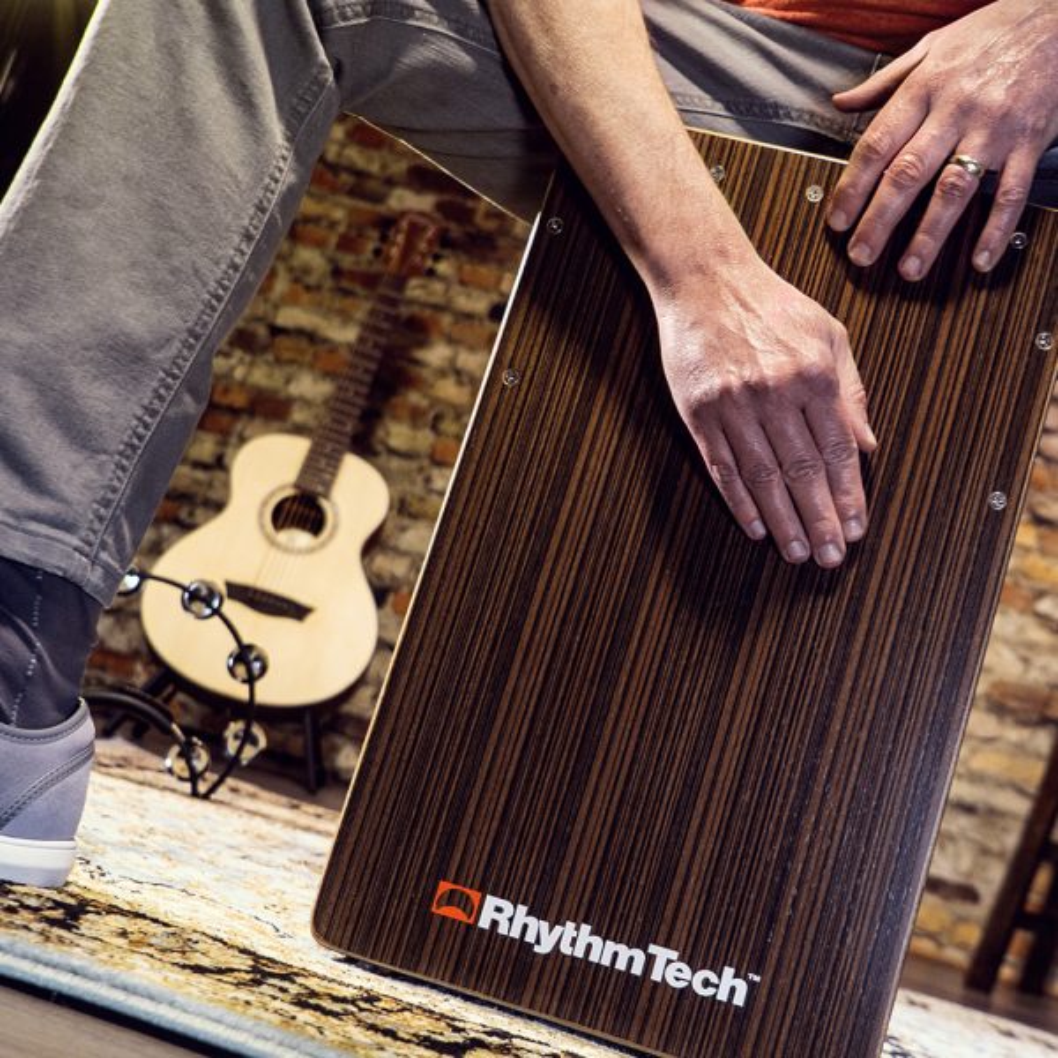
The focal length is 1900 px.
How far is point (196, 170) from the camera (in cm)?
178.8
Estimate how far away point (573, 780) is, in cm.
182.0
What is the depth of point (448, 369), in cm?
403.9
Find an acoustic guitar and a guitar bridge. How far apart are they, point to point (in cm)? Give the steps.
Acoustic guitar: pixel (293, 538), depth ≈ 363.6 cm
Guitar bridge: pixel (267, 602), depth ≈ 355.8 cm
Offset in the image plane ≈ 12.5 cm
Depth offset = 363.6 - 355.8 = 7.8 cm
Distance = sqrt(offset in the image plane^2 + depth offset^2) = sqrt(12.5^2 + 7.8^2) = 14.7 cm
